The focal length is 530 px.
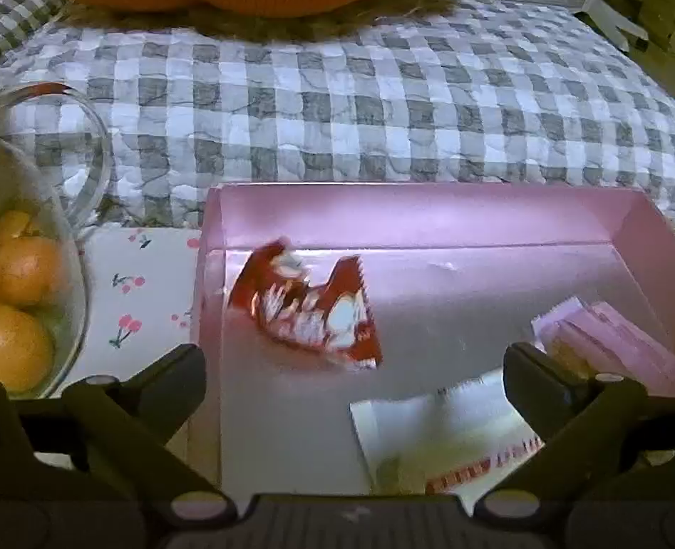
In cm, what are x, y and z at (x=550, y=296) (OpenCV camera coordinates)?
(11.7, 1.4, 27.7)

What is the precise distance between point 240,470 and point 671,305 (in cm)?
24.1

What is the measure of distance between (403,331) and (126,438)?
7.36 inches

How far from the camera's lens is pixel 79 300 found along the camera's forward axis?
0.748 feet

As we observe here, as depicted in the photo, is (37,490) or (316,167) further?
(316,167)

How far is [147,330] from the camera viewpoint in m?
0.238

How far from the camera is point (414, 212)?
27.5cm

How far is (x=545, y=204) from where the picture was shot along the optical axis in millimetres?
284

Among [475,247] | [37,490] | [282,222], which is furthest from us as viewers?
[475,247]

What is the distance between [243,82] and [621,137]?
25.2 cm

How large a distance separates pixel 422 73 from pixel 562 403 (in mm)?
253

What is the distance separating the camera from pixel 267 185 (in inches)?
9.81

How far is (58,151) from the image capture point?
0.806 feet

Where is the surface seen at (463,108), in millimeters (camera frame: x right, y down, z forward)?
(75, -98, 299)

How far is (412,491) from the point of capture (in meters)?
0.187

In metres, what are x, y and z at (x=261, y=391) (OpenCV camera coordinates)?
(-0.033, 0.050, 0.223)

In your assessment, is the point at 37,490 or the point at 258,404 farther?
the point at 258,404

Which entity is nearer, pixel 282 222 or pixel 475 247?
pixel 282 222

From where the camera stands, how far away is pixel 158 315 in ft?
0.803

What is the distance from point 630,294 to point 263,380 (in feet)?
0.707

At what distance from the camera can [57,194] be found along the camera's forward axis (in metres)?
0.249

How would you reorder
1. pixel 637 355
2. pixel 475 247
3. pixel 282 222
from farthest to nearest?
pixel 475 247
pixel 282 222
pixel 637 355
